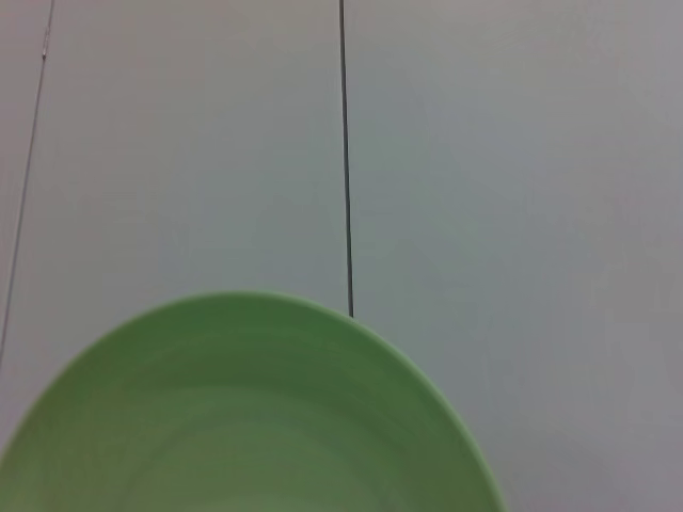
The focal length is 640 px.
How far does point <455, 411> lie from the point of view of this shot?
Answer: Approx. 46.8 centimeters.
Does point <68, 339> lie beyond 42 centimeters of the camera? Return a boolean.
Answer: True
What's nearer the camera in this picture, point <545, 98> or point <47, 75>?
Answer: Point <545, 98>.
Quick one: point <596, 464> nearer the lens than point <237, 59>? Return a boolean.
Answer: True
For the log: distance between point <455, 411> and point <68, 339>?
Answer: Approx. 37.0 centimeters.
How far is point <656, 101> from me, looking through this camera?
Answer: Approx. 51.7 centimeters.
